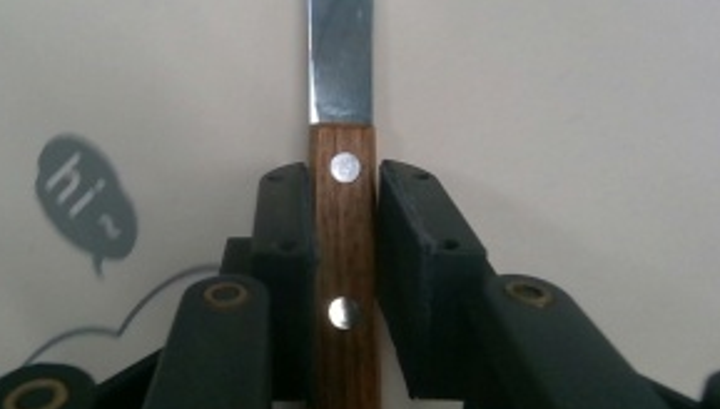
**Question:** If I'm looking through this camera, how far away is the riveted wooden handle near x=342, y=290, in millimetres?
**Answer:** 90

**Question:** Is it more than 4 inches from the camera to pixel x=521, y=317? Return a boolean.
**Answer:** false

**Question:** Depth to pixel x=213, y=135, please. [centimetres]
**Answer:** 11.9

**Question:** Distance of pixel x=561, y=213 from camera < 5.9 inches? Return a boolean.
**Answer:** true

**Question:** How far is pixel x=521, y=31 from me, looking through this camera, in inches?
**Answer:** 4.8

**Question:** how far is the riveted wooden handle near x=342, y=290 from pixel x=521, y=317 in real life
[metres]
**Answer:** 0.031

